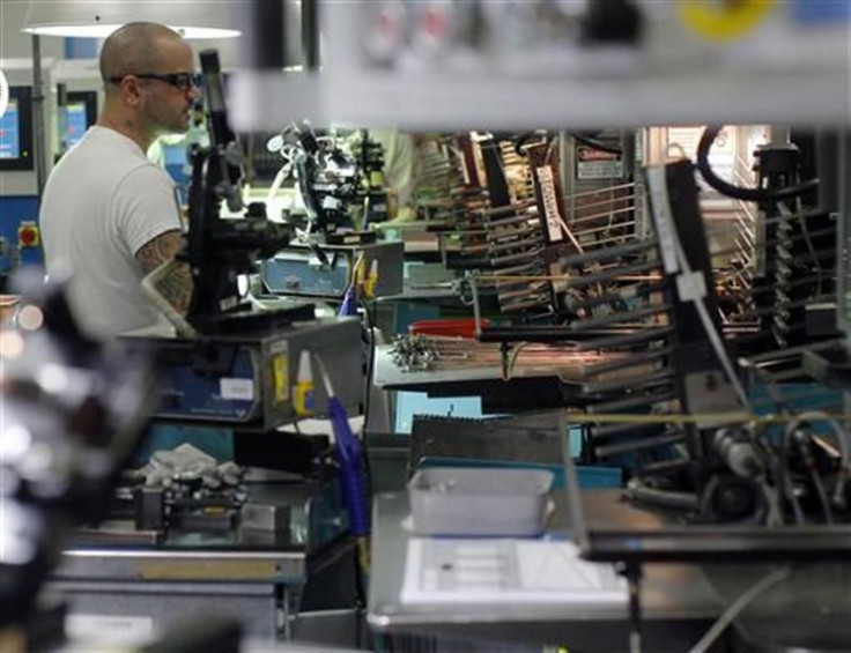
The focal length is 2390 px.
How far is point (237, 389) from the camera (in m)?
4.175
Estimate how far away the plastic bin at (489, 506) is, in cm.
384.1
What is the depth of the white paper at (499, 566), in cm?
351.6
